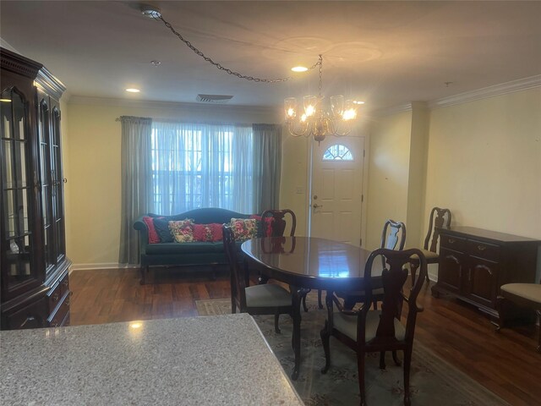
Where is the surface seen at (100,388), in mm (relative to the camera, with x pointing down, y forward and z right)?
(458, 973, -421)

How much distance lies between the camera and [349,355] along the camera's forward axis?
10.0 feet

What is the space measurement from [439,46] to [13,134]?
2825 mm

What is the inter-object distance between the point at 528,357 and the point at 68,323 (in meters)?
3.62

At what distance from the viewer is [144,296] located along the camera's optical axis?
4430 millimetres

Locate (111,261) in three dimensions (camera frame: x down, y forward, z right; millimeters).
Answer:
(840, 5633, -2278)

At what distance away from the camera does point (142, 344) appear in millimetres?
1196

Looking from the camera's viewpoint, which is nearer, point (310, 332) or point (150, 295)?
point (310, 332)

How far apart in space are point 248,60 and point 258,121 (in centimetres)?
273

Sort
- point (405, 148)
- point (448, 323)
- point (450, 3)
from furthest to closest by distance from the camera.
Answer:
point (405, 148), point (448, 323), point (450, 3)

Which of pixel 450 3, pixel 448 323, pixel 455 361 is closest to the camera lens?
pixel 450 3

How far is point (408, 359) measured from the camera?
2418 mm

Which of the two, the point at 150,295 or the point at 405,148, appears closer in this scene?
the point at 150,295

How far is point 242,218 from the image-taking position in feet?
18.7

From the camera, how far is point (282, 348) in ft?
10.4

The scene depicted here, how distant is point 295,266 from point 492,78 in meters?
2.78

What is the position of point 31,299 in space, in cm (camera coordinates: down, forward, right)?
(55, 222, -135)

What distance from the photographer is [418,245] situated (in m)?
5.57

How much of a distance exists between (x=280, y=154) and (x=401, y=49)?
3238mm

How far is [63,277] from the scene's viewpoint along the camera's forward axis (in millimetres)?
2875

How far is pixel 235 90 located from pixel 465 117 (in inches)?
109

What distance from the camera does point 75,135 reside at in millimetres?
5340

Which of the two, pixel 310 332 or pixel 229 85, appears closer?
pixel 310 332
